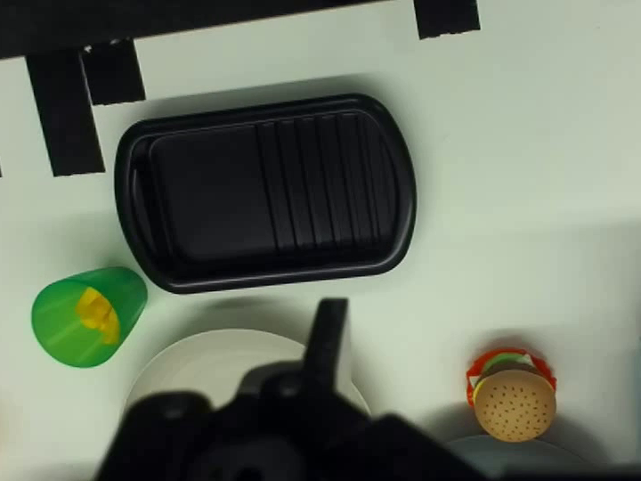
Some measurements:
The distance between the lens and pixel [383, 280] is 0.585 m.
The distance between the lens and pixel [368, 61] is 0.538 m.
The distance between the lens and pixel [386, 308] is 0.592 m.
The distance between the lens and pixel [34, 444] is 0.707 m.
